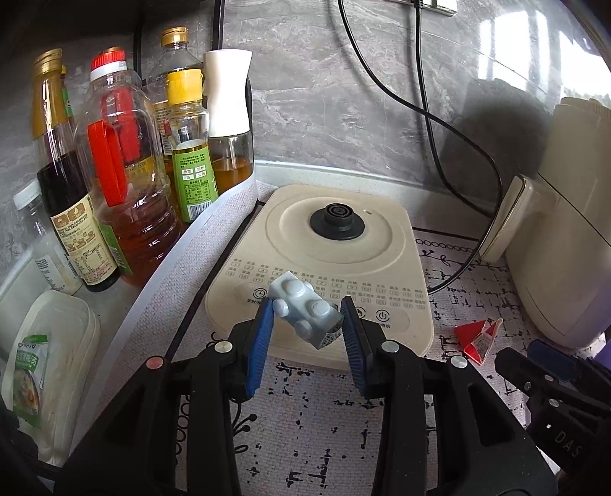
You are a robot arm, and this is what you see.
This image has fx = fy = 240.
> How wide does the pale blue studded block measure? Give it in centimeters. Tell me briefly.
Close to 2.1cm.
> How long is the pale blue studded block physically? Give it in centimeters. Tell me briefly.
Around 4.5cm long.
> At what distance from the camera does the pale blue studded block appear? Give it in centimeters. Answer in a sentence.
I'd say 11.3cm.
